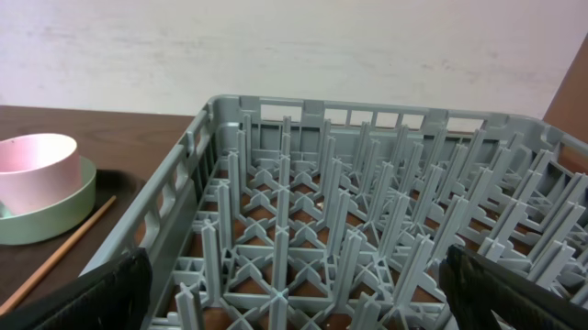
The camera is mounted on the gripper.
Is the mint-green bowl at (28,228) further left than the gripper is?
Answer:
Yes
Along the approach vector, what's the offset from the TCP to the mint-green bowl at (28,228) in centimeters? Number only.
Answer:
15.4
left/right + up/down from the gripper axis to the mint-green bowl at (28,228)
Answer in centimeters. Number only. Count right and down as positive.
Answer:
-24.9, 10.0
